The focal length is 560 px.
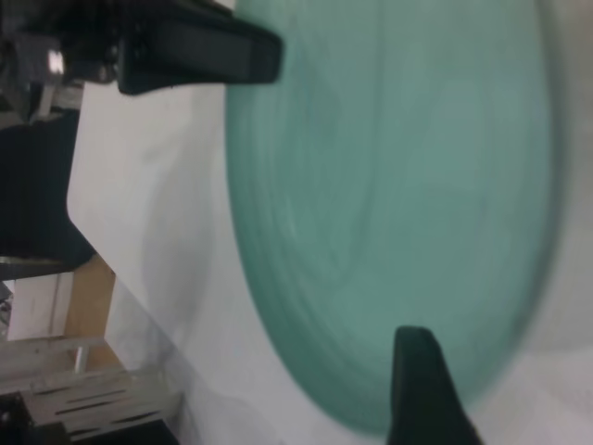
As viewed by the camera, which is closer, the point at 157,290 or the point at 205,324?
the point at 205,324

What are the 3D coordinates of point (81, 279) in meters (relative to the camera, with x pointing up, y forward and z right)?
(-0.090, 0.976, -0.362)

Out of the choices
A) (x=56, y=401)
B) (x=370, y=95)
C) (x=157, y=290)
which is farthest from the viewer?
(x=56, y=401)

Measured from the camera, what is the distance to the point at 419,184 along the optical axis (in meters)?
0.31

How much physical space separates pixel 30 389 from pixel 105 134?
0.977 feet

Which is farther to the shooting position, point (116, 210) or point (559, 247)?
point (116, 210)

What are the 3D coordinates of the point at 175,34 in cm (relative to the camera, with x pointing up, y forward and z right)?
(8.7, 25.6, -5.2)

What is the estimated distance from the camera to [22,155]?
910 mm

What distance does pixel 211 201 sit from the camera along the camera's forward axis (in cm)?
48.6

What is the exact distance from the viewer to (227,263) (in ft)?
1.55

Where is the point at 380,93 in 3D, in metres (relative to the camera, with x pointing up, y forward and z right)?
(0.078, 0.328, 0.052)

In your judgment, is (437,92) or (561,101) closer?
(561,101)

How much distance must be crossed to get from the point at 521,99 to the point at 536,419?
15.7 cm

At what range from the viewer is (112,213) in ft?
2.07

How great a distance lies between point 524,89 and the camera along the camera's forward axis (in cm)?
27.2

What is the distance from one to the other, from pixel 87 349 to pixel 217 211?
0.48m

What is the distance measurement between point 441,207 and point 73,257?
0.86 m

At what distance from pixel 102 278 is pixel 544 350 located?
2.490 feet

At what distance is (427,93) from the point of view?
0.31m

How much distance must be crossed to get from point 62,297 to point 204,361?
2.003 feet

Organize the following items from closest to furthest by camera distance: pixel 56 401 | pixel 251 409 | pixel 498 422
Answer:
pixel 498 422 < pixel 251 409 < pixel 56 401

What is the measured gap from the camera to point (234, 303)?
1.524ft

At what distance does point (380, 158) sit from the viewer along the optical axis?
329 millimetres
